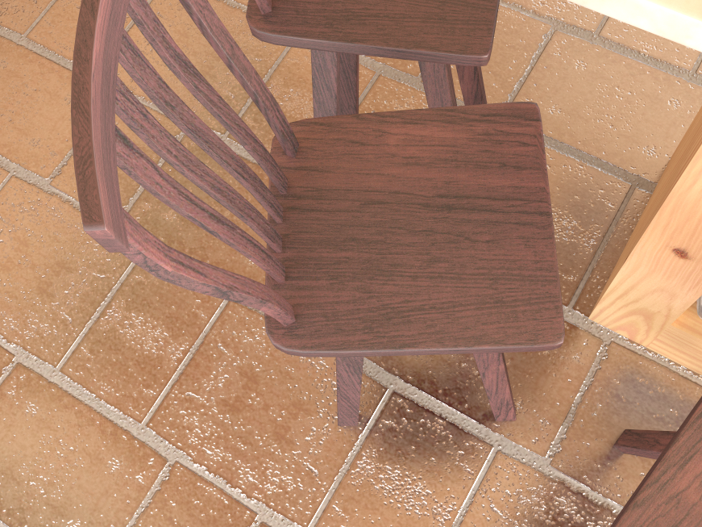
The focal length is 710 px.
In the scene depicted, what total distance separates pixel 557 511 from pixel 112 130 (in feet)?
4.68

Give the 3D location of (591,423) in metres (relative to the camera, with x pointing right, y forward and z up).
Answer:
(0.60, 1.74, -0.39)

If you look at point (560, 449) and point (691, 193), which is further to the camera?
point (560, 449)

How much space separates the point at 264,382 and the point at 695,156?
3.95 feet

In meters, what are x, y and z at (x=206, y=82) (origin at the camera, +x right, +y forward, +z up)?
(-0.18, 0.89, 0.22)

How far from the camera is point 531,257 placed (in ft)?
3.34

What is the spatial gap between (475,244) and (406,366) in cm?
87

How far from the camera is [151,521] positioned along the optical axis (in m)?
1.79

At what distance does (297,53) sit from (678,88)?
1.14 metres

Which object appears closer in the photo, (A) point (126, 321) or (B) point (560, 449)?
(B) point (560, 449)

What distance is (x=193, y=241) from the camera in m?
2.06

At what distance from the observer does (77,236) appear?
6.92ft

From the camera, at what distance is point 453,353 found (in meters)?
1.00

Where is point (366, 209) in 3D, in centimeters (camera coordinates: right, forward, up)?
(2, 108, 8)

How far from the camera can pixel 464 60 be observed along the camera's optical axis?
1.17m

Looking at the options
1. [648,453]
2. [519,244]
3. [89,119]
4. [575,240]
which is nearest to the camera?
[89,119]

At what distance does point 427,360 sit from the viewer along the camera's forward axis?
1.85 m

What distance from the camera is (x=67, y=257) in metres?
2.09

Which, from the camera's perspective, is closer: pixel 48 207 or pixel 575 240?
pixel 575 240

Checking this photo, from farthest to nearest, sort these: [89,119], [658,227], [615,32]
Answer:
[615,32], [658,227], [89,119]

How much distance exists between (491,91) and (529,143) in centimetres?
109

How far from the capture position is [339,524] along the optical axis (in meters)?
1.73

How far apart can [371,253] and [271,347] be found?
928 millimetres
